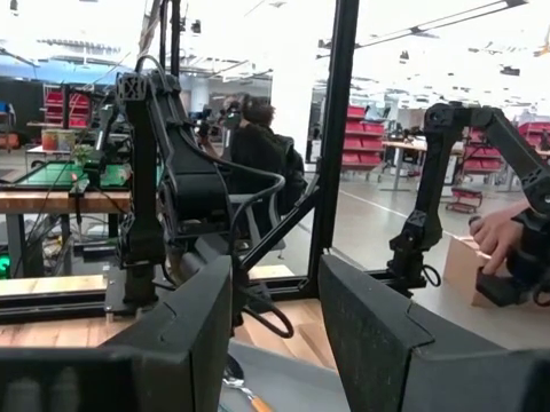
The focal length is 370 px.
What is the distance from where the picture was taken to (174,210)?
419 millimetres

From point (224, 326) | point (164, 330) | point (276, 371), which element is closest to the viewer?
point (164, 330)

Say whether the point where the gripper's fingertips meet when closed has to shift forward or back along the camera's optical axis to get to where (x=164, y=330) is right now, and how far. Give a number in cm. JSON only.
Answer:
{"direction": "back", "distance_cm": 4.8}

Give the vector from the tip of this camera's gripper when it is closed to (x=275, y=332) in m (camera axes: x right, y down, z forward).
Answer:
(-0.002, 0.194, 0.517)

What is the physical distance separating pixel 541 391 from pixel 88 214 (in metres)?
1.77

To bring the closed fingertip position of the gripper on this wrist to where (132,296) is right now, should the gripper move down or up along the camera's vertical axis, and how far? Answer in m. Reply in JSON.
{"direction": "down", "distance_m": 0.150}

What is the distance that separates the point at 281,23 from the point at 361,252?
3404 millimetres

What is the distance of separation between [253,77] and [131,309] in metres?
5.22

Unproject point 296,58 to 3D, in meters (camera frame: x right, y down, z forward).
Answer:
(0.276, -1.996, 5.076)

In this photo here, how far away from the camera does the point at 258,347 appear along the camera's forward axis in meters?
0.56

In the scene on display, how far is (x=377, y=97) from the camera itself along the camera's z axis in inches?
230.14

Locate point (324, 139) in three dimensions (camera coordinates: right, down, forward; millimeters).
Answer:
(97, -133, 750)

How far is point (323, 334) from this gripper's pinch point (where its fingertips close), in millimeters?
611

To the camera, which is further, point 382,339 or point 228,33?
point 228,33

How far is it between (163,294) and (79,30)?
5.53m

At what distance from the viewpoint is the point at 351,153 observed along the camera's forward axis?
6.02 meters

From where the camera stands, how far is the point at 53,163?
2.00m

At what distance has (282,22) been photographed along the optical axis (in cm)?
508.2

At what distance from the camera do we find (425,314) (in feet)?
0.24

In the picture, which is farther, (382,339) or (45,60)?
(45,60)

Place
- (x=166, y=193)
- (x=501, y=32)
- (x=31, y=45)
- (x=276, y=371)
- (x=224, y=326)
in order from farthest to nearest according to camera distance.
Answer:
(x=501, y=32) → (x=31, y=45) → (x=276, y=371) → (x=166, y=193) → (x=224, y=326)

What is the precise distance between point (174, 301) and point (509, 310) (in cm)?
339.9

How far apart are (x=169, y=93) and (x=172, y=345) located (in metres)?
0.52

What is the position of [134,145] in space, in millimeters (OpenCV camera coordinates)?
(-230, -98, 591)

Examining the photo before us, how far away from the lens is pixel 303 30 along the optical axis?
4.99 meters

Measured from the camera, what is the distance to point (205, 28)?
5.18m

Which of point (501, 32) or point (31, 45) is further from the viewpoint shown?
point (501, 32)
